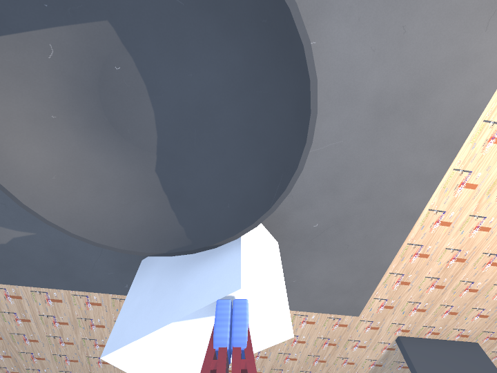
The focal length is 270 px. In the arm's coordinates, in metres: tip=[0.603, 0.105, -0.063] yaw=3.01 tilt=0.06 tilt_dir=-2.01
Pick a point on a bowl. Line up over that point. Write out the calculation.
Bowl: at (154, 117)
Going straight down, the gripper lands at: (233, 302)
Error right in the image ~ -0.044 m
Error up in the image ~ 0.074 m
Image right, in the arm's axes = (cos(yaw), sin(yaw)) = (cos(3.01), sin(3.01)) = (-0.991, 0.131)
Image up, in the arm's axes = (-sin(yaw), cos(yaw)) = (-0.131, -0.991)
Move = error right * image right + error up * image up = -0.044 * (-0.991, 0.131) + 0.074 * (-0.131, -0.991) = (0.034, -0.079) m
Goal = tip + move = (0.603, 0.105) + (0.034, -0.079) = (0.637, 0.026) m
Length of the move = sqrt(0.034**2 + (-0.079)**2) = 0.086 m
Already lined up (within 0.02 m)? 0.086 >= 0.02, so no
